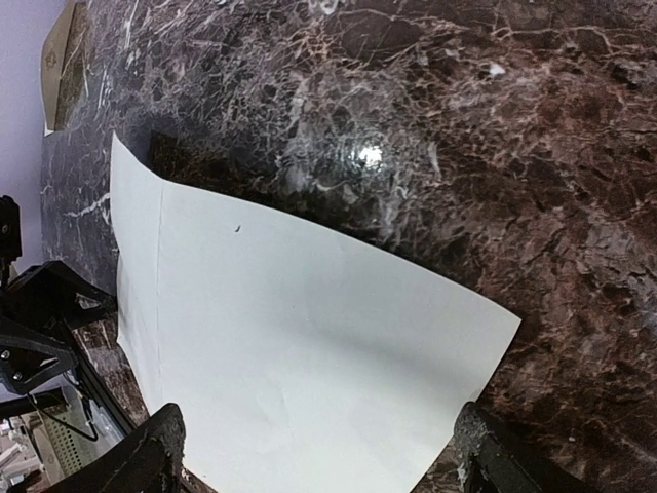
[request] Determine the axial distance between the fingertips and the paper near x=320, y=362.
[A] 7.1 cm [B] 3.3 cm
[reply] [B] 3.3 cm
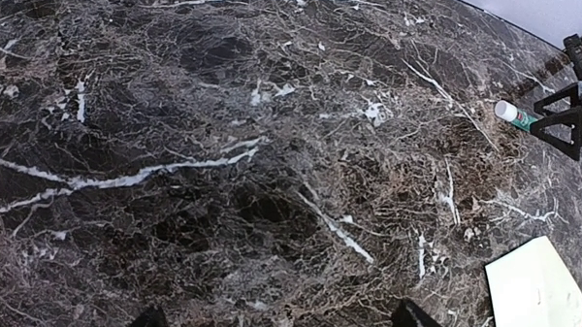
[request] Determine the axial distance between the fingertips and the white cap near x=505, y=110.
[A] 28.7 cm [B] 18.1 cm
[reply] [A] 28.7 cm
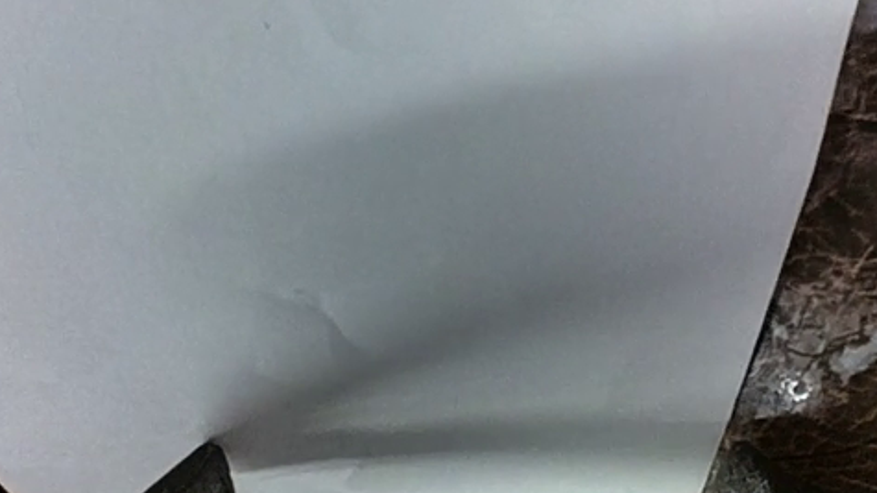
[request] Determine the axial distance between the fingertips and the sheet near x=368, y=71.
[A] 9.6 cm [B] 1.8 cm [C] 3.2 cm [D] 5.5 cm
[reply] [C] 3.2 cm
